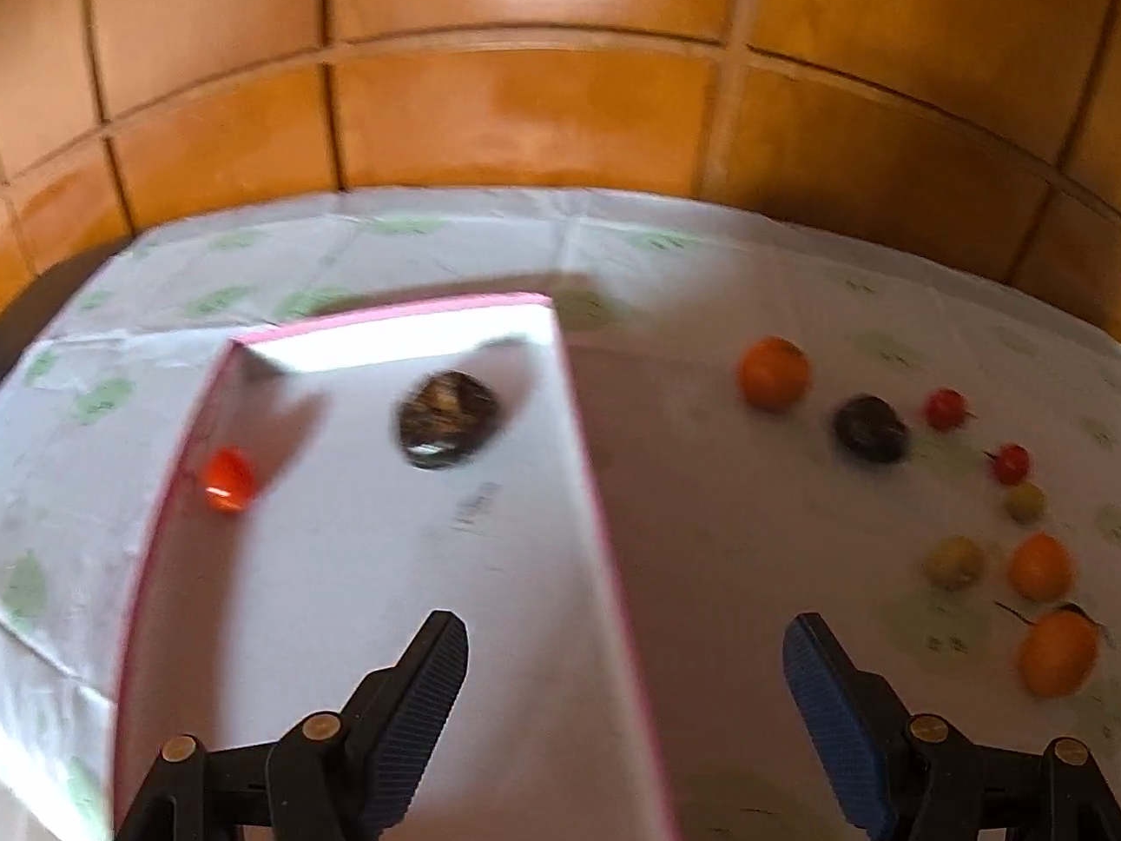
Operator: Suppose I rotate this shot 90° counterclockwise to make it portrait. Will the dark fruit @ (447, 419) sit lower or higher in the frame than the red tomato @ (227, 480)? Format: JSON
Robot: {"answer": "higher"}
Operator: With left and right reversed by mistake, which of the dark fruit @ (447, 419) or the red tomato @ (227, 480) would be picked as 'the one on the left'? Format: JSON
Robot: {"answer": "the dark fruit"}
